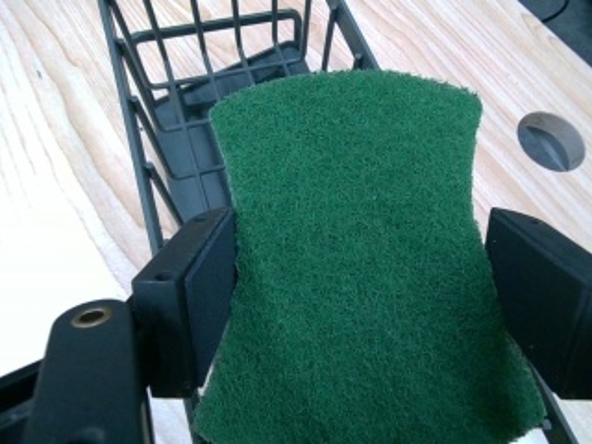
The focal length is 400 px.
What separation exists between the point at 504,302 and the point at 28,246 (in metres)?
0.228

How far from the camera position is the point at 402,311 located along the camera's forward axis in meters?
0.089

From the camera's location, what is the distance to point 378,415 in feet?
0.275

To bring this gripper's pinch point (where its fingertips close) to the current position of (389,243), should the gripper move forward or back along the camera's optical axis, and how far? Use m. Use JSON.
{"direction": "back", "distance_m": 0.018}

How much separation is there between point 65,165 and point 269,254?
0.195 meters

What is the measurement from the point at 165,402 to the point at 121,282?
6.4cm

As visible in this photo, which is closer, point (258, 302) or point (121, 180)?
point (258, 302)

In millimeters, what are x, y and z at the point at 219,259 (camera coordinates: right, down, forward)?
(-16, 8, 88)

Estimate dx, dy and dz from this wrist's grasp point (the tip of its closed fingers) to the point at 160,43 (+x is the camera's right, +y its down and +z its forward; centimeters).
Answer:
(-8.4, -9.4, 9.2)

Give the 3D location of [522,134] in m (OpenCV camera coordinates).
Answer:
(0.164, -0.063, 0.277)

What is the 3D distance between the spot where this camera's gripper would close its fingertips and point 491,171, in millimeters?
185

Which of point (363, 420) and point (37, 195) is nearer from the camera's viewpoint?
point (363, 420)

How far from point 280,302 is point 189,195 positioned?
0.139 m

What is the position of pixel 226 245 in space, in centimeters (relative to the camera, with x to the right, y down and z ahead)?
(-1.5, 0.5, 9.2)

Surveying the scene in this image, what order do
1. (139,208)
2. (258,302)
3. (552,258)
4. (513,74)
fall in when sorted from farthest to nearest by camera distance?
(513,74)
(139,208)
(258,302)
(552,258)

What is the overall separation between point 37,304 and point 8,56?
167mm

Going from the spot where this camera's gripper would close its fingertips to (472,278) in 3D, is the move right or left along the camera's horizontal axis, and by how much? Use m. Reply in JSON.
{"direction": "right", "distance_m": 0.023}

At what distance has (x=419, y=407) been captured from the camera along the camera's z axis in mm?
84

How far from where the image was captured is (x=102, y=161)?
0.242 m

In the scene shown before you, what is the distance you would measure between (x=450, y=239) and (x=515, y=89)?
0.824 feet

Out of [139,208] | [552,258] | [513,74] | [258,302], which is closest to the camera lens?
[552,258]

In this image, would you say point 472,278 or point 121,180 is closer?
point 472,278

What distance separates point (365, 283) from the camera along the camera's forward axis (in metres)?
0.091

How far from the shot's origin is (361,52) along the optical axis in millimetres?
156

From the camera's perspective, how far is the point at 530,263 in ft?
0.258

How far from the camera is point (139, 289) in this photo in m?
0.070

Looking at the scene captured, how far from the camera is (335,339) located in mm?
88
